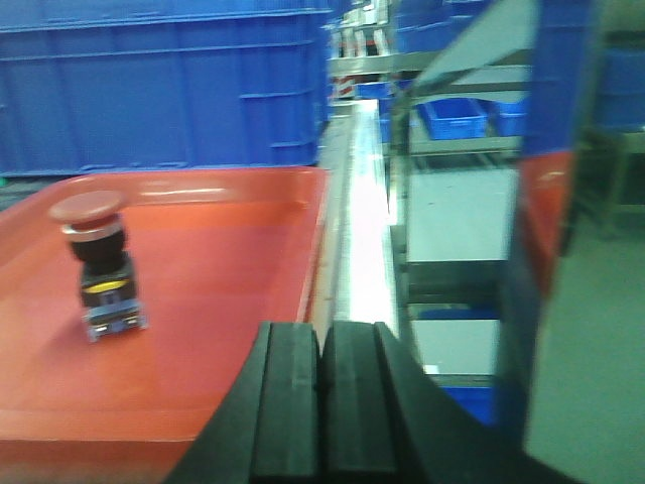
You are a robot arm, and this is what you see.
[request] Going by depth from the camera, is pixel (222, 388) the nearer one relative to pixel (57, 55)? Answer yes or no.
[reply] Yes
[request] Determine whether pixel (542, 231) is positioned at a distance of less than 0.3 m from the camera. Answer yes or no.
[reply] Yes
[request] is pixel (376, 390) further away than 0.04 m from cam
Answer yes or no.
[reply] Yes
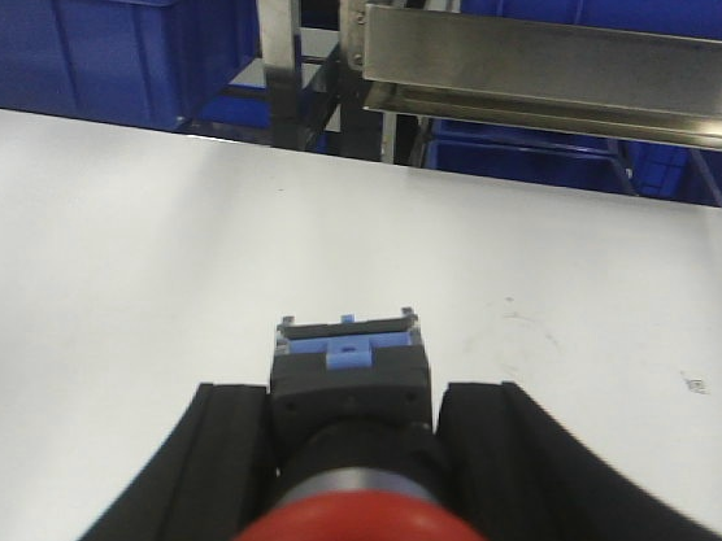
[request] Going by depth from the camera, is pixel (410, 56) the nearer one relative to pixel (207, 139)? Answer yes or no.
[reply] Yes
[request] Determine whether pixel (285, 388) is positioned at a distance of less than 0.07 m from the camera. Answer yes or no.
[reply] No
[request] is pixel (1, 511) further away than 0.67 m from cam
Answer yes or no.
[reply] No
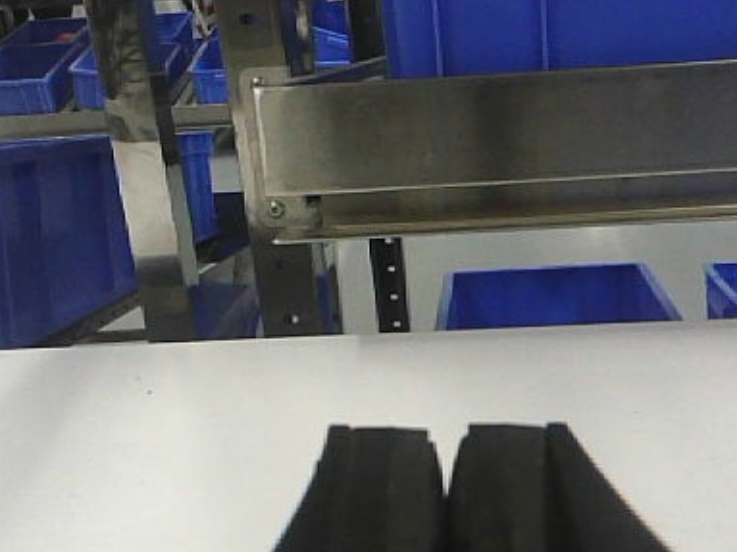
[request] Going by depth from the camera, is pixel (87, 362) the nearer one relative to pixel (93, 254)? Answer yes or no.
[reply] Yes
[request] Determine whether pixel (512, 412) is positioned at a distance of less than 0.3 m from the camera. Answer yes or no.
[reply] No
[request] is pixel (618, 191) further away than 0.27 m from cam
Answer yes or no.
[reply] Yes
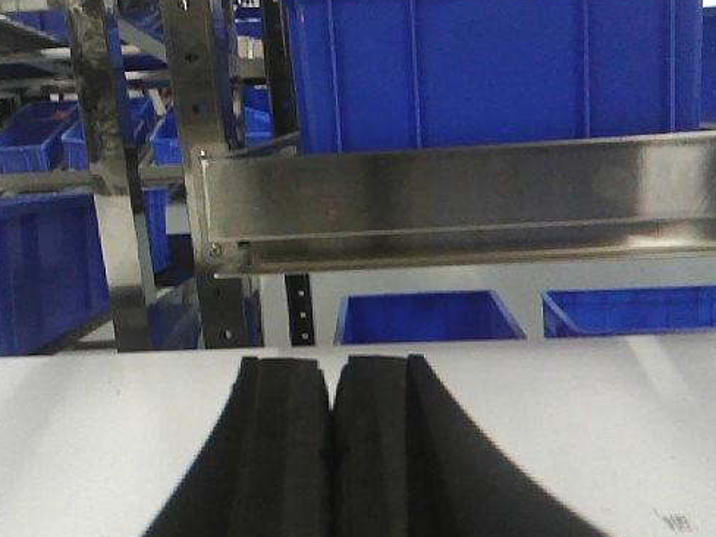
[request] Going by depth from the camera, is pixel (56, 77) the nearer one relative to pixel (501, 22)? Answer yes or no.
[reply] No
[request] Determine whether pixel (656, 473) is positioned at a distance of less than 0.8 m from the camera. Answer yes or no.
[reply] Yes
[request] is pixel (251, 536) further away than 0.2 m from cam
Answer yes or no.
[reply] No
